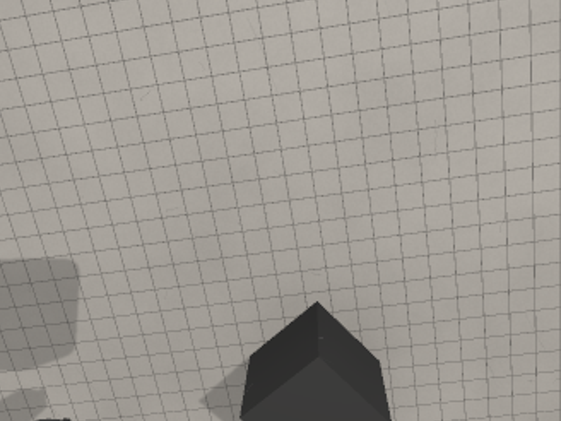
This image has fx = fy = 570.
Q: How far does the spot at pixel (428, 226) lie from the point of view of this shot? Round it. Reply in plain English.
A: Approximately 7 in.
Q: Identify whichever of the spot at pixel (40, 389) and the spot at pixel (267, 36) lies farther from the camera. Reply in plain English.
A: The spot at pixel (40, 389) is farther.
Q: how far away is the spot at pixel (512, 137) from the camera in this shot
Round it. Reply in plain English.
A: It's roughly 7 in from the lens.
Q: Compute the depth of the block at (315, 392) in camera coordinates. Round it. Reply in plain English.
A: Around 6 in.
Q: In three-dimensional space, how far apart are the spot at pixel (460, 192) and the block at (315, 392)? Round it. Reply in plain English.
A: It comes to 3 in.
Q: How far is the spot at pixel (257, 86) to the spot at pixel (428, 226)? Round it. Reply in plain English.
A: Looks like 3 in.
